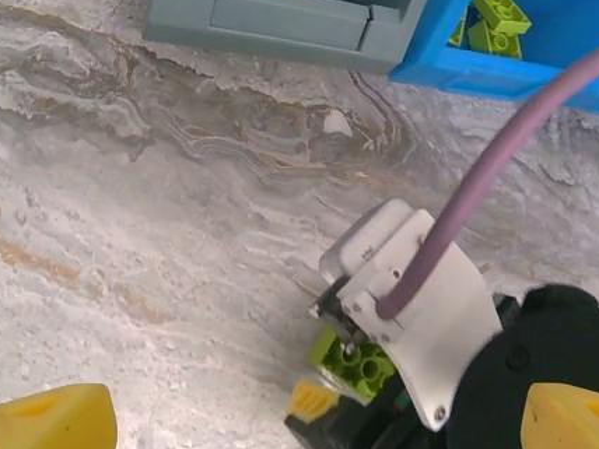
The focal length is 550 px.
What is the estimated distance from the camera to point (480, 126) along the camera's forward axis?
16.42 inches

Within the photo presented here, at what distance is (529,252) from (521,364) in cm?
31.1

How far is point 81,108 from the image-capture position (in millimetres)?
295

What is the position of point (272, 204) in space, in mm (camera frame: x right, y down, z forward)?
(-16, -12, 333)

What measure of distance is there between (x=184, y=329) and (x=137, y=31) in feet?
0.56

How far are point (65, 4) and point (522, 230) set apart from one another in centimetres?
34.7

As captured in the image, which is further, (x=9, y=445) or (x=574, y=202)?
(x=574, y=202)

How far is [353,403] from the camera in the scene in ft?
0.77

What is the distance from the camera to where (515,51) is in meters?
0.41

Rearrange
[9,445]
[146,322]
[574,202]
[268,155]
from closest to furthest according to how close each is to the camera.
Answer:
[9,445] < [146,322] < [268,155] < [574,202]

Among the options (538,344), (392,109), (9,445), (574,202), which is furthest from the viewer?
(574,202)

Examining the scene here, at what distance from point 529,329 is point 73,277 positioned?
0.23m

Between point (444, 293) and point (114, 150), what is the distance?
0.19 metres

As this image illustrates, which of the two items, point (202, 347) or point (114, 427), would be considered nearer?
point (114, 427)

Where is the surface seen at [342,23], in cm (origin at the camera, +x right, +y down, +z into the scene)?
(2.4, -11.4, 30.5)

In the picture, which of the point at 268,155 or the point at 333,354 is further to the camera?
the point at 268,155

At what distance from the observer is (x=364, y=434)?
22.4 centimetres

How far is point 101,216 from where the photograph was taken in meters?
0.29

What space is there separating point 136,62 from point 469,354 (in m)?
0.23

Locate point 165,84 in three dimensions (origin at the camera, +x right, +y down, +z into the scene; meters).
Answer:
(-0.077, -0.081, 0.317)

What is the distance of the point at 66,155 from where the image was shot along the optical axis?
288 millimetres

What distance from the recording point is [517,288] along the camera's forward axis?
0.41 metres

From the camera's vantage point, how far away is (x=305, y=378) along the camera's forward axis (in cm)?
32.6
